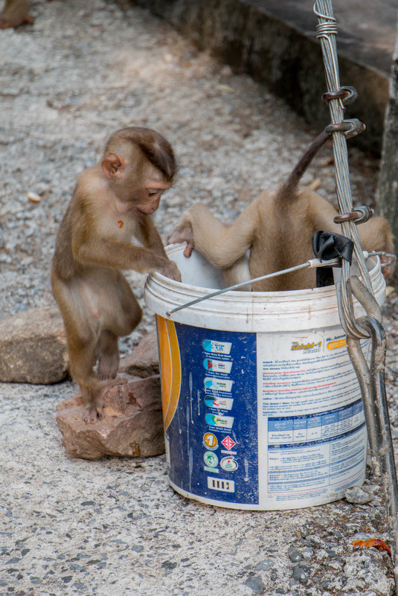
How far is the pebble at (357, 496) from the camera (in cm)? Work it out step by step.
Edges: (344, 496), (374, 494)
Physical size ≈ 9.6 cm
Size in pixels = √((374 - 344)² + (496 - 494)²) = 30 px
Focal length ≈ 1450 px
Distance = focal length × physical size / size in pixels = 1450 × 9.6 / 30 = 464.0 cm
